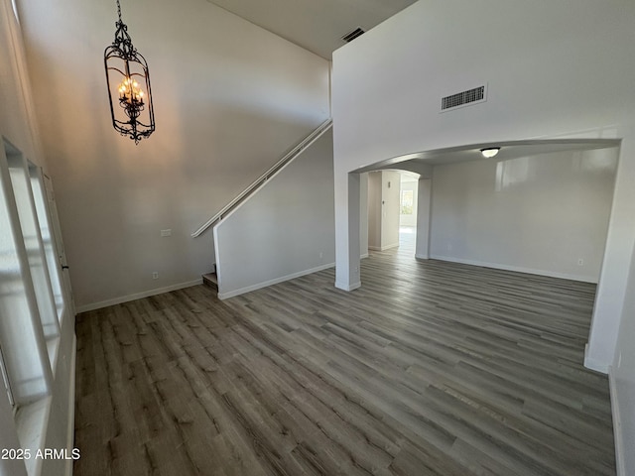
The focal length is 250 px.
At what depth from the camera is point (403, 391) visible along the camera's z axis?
2443 millimetres

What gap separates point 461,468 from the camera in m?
1.74

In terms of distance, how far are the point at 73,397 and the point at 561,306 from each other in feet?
21.3

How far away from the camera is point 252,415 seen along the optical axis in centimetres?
222

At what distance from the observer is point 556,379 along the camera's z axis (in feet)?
8.29

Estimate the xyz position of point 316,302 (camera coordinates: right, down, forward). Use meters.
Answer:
(-0.03, 1.15, 4.49)

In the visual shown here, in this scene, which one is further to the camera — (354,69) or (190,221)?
(190,221)

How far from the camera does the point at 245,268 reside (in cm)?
504

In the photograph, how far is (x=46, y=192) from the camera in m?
3.22

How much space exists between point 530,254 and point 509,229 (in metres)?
0.70

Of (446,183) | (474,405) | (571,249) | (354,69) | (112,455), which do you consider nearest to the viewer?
(112,455)

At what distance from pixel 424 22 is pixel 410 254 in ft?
19.7

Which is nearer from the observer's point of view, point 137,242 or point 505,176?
point 137,242

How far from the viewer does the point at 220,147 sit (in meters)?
5.62

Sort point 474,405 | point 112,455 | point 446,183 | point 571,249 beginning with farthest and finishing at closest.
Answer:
point 446,183 → point 571,249 → point 474,405 → point 112,455

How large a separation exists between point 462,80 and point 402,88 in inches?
33.3

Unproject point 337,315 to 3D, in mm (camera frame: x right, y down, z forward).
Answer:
(321, 1228, 3992)

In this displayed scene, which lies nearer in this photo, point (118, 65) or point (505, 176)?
point (118, 65)

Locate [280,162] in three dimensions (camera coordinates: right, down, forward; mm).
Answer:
(-912, -1861, 6207)

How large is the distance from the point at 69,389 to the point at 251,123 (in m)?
5.59

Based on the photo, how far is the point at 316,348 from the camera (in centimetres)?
317

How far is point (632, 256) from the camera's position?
231 cm

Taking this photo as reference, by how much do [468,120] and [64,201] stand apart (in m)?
6.06
